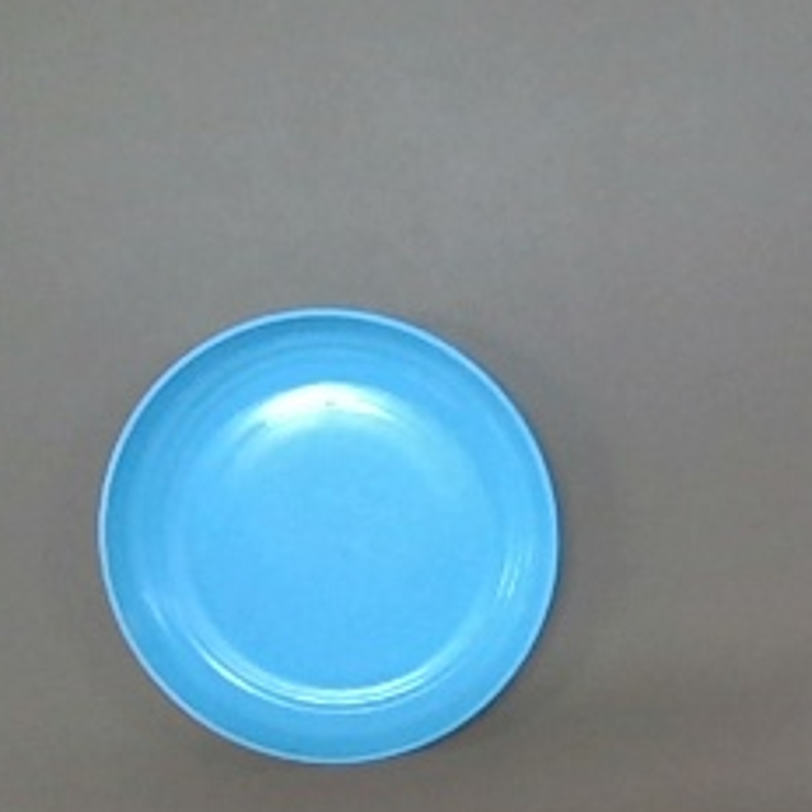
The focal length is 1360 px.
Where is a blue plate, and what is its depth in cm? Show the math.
Location: (330, 537)
Endpoints: (167, 374), (492, 698)
Span in the image = sqrt((492 - 167)^2 + (698 - 374)^2) = 459 px
True span: about 19.7 cm
Depth = focal length * true span / span in the image = 1360 * 19.7 / 459 = 58.4 cm
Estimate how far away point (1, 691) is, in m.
0.615
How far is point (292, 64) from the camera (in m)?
0.578
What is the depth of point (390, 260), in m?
0.592
